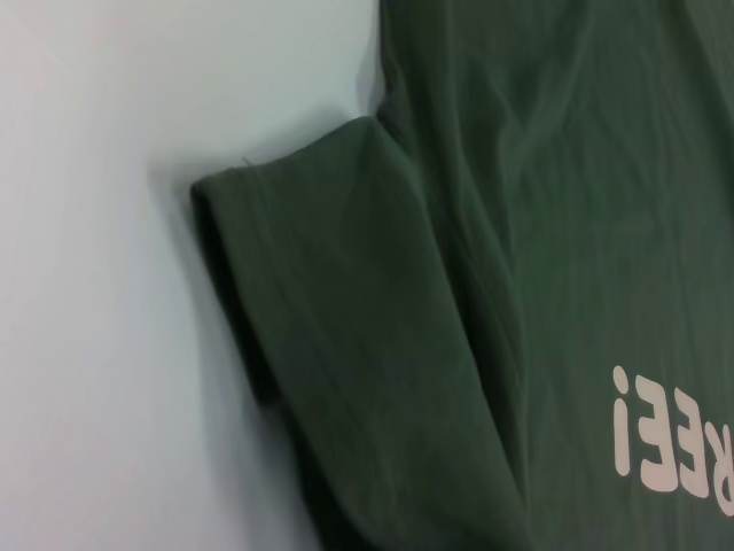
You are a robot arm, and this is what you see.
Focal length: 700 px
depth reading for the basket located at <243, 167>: Not in the image
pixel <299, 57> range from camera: 22.8 centimeters
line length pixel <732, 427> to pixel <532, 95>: 23.4 centimeters
